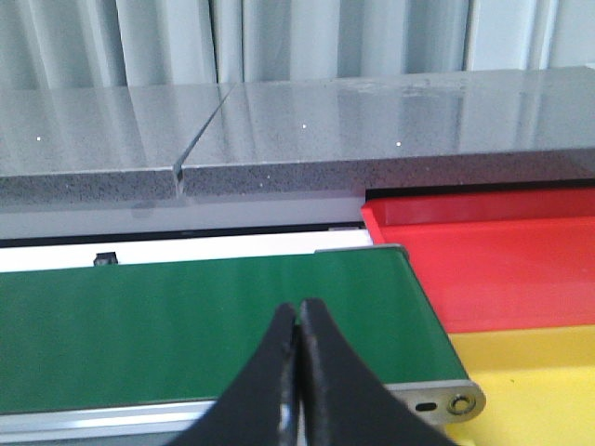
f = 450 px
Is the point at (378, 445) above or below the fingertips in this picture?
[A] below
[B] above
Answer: [A]
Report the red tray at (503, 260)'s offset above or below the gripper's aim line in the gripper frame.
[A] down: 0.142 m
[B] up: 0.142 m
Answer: [A]
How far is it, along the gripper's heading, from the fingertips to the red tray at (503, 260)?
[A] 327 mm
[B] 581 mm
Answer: [A]
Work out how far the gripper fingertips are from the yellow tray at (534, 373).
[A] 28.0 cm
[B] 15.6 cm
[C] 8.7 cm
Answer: [A]
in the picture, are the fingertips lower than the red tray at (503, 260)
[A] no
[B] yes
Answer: [B]
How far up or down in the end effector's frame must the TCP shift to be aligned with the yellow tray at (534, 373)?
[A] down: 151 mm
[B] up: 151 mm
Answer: [A]
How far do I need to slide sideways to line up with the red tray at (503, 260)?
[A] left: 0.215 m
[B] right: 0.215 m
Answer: [B]
